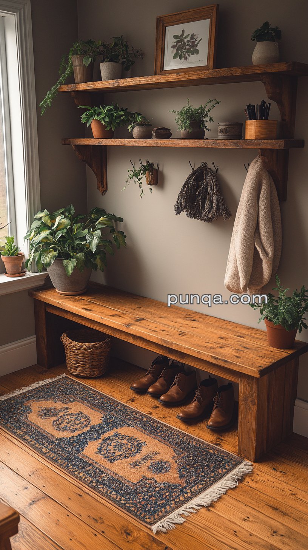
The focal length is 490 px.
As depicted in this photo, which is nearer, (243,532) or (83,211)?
(243,532)

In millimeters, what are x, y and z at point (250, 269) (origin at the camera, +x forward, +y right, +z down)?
(2402, 472, -25)

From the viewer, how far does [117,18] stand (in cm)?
298

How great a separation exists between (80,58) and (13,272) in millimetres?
1375

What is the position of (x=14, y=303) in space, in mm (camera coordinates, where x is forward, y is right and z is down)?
(3199, -908, 185)

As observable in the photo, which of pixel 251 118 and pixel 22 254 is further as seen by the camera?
pixel 22 254

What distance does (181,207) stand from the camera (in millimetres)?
2709

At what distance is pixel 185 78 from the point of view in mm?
2371

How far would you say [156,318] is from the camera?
2.78m

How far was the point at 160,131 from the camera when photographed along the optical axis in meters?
2.65

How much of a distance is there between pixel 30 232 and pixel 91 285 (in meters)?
0.60

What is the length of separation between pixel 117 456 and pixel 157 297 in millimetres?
1090

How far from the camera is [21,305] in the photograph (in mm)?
3248

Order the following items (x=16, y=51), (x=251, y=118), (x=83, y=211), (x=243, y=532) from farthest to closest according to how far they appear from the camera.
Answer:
1. (x=83, y=211)
2. (x=16, y=51)
3. (x=251, y=118)
4. (x=243, y=532)

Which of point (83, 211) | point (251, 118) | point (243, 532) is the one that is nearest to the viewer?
point (243, 532)

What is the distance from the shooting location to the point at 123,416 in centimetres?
269

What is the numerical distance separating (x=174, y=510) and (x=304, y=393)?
93cm

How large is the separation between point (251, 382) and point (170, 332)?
0.52m

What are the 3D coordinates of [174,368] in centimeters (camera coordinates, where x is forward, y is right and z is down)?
(296, 13, 56)

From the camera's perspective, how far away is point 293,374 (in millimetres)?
2475

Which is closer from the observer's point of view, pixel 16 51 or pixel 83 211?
pixel 16 51

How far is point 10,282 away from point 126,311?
0.77m

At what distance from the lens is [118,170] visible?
3.20 meters
